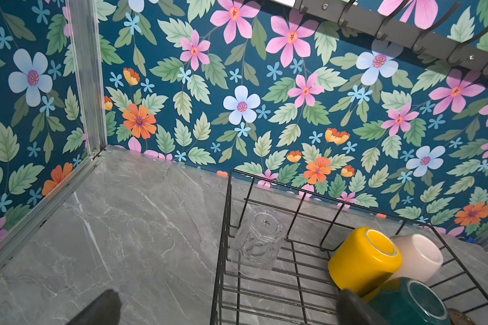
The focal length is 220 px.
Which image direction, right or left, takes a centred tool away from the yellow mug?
Left
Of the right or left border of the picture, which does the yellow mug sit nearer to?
Right
